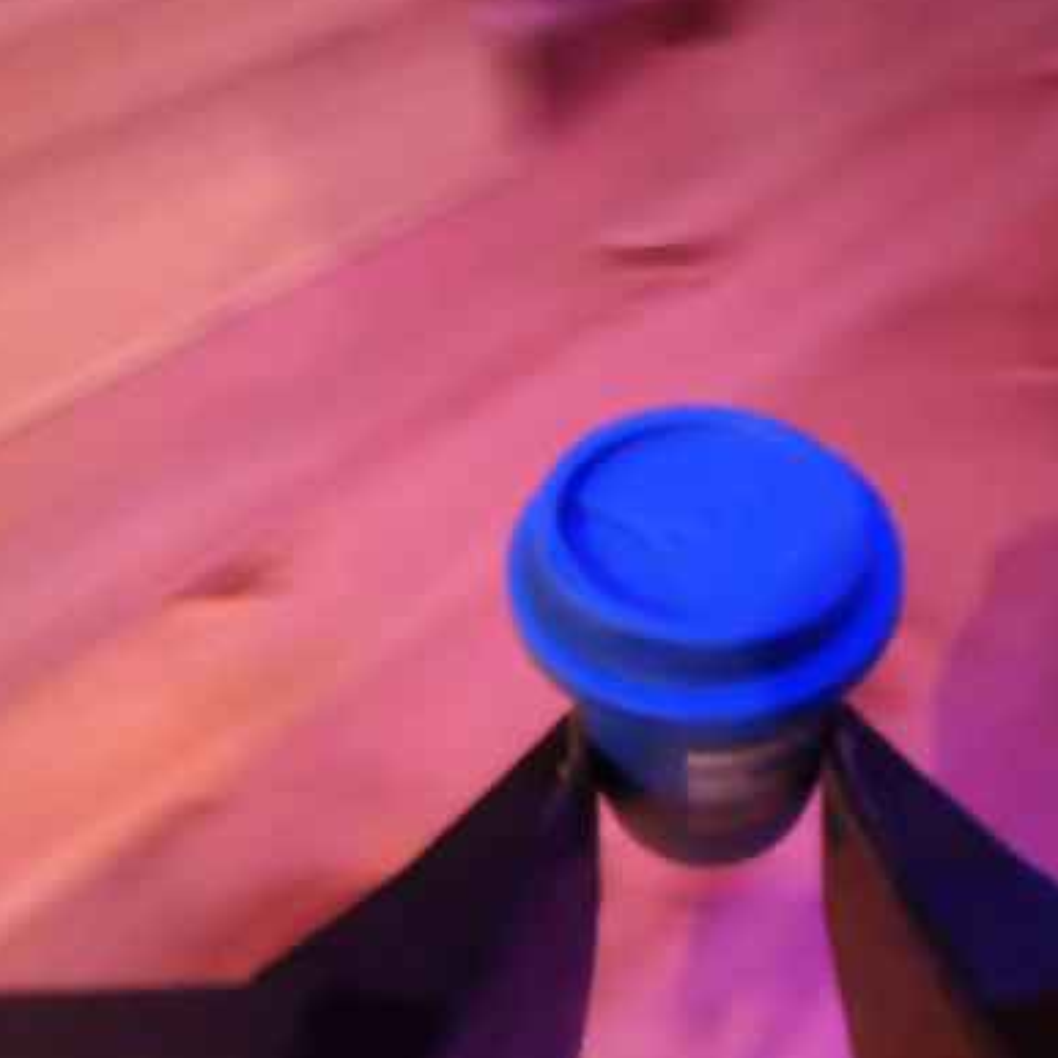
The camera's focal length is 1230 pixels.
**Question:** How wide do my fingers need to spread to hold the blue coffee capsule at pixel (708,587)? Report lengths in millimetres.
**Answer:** 32 mm

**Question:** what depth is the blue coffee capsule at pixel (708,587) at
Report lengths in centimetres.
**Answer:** 10.6 cm

